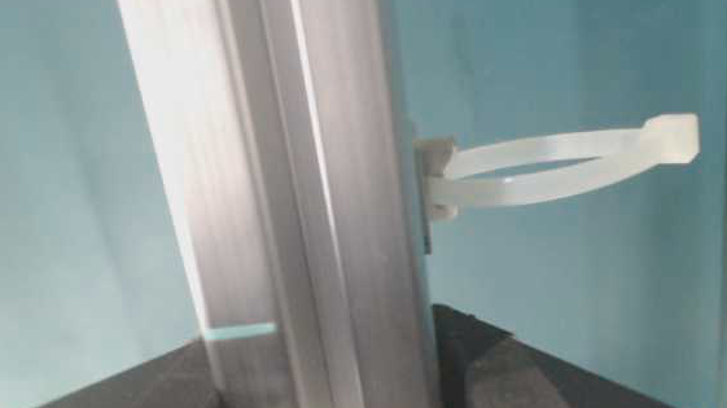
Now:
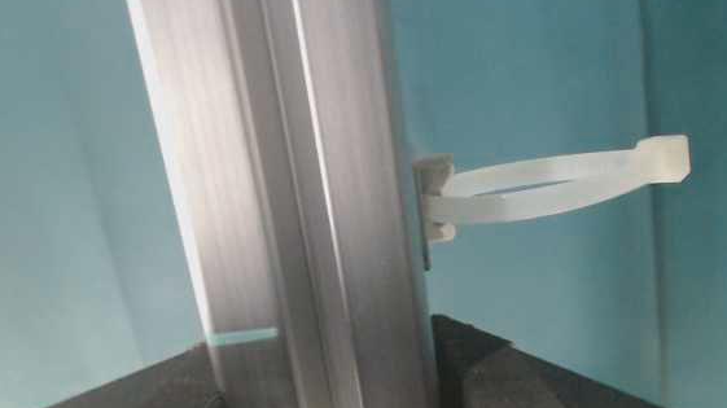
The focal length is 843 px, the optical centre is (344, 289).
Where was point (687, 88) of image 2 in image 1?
out of view
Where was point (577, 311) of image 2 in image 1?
[626, 289]
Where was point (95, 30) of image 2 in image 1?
out of view
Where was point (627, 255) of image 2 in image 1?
[691, 228]
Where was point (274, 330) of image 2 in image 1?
moved
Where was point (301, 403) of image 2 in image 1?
moved
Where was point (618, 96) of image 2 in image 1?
[694, 38]
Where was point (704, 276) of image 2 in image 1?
out of view
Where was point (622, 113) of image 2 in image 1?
[697, 58]
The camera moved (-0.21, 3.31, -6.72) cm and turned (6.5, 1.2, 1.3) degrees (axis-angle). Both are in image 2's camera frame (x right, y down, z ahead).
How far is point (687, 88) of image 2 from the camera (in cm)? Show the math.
In image 1: out of view, so can't triangulate
Estimated depth: about 44.9 cm
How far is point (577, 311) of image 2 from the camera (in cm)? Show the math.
In image 1: (626, 289)
Lens distortion: small
Corrected for the turn = (626, 289) rotated by (-6.5, -1.2, -1.3) degrees = (609, 378)
Shift in y = 378 - 311 = 67 px
Pixels from centre = 378 - 289 = 89 px
Depth = (focal length * move down - pixels from centre * move ahead) / shift = (843 * 3.31 - 89 * (-6.72)) / 67 = (2790.33 - (-598.08)) / 67 = 3388.41 / 67 = 50.6 cm
